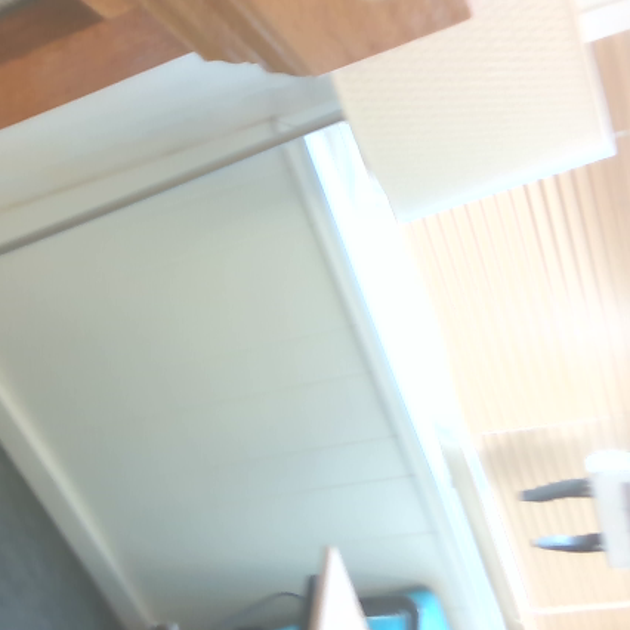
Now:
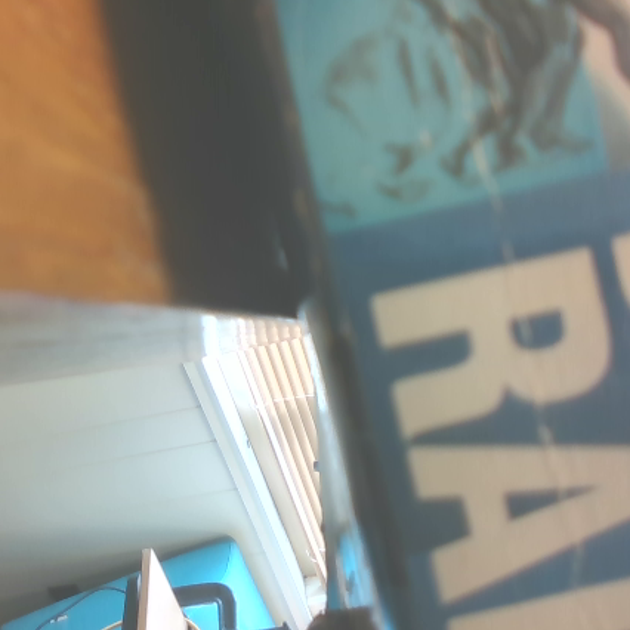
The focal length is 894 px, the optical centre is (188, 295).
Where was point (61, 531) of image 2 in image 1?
[250, 567]
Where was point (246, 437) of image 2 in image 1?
[449, 475]
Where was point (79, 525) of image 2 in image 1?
[268, 562]
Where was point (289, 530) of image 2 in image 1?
[495, 586]
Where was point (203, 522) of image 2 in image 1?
[399, 569]
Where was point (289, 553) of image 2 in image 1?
[495, 612]
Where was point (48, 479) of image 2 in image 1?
[237, 509]
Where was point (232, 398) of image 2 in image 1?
[428, 430]
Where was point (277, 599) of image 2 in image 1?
out of view
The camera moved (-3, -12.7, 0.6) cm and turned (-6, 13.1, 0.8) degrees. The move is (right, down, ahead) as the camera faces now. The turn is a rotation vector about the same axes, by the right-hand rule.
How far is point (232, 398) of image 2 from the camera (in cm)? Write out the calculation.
Same point in image 1: (428, 430)
Lens distortion: small
Without the rotation = (428, 430) rotated by (6, -13.1, -0.8) degrees = (218, 330)
Parallax in y = 330 - 398 = -68 px
Pixels from centre = 330 - 295 = 35 px
Depth = (focal length * move down - pixels from centre * move ahead) / parallax = (894 * (-12.7) - 35 * 0.6) / (-68) = (-11353.8 - 21) / (-68) = -11374.8 / (-68) = 167.3 cm
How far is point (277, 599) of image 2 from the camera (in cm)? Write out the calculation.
Same point in image 1: out of view, so can't triangulate
Estimated depth ≈ 195.7 cm
